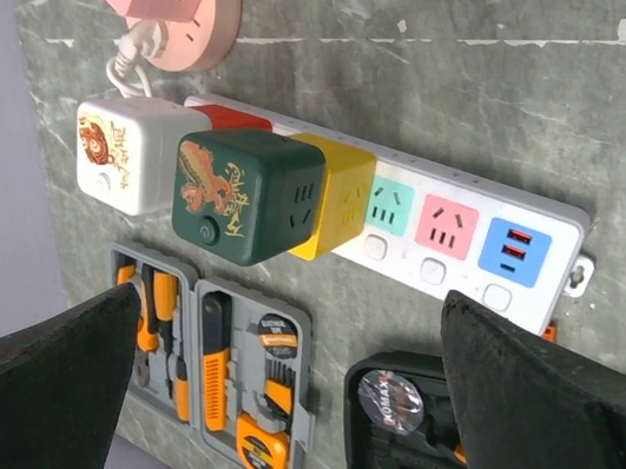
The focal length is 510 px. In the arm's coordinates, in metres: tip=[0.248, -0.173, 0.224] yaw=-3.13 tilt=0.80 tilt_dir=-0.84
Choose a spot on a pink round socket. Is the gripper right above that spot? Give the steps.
Pink round socket: pixel (199, 39)
Going straight down, the gripper lands at: (483, 186)
Offset right in the image ~ -0.216 m
Offset up in the image ~ 0.086 m
Image right, in the arm's axes = (cos(yaw), sin(yaw)) = (cos(-3.13), sin(-3.13)) = (-1.000, -0.012)
Image up, in the arm's axes = (-sin(yaw), cos(yaw)) = (0.012, -1.000)
Move = offset right * image right + offset up * image up = -0.216 * (-1.000, -0.012) + 0.086 * (0.012, -1.000) = (0.217, -0.083) m
Target = tip + move = (0.248, -0.173) + (0.217, -0.083) = (0.465, -0.256) m
Length of the move = sqrt(0.217**2 + (-0.083)**2) = 0.232 m
Lined up (within 0.02 m)? 0.232 >= 0.02, so no
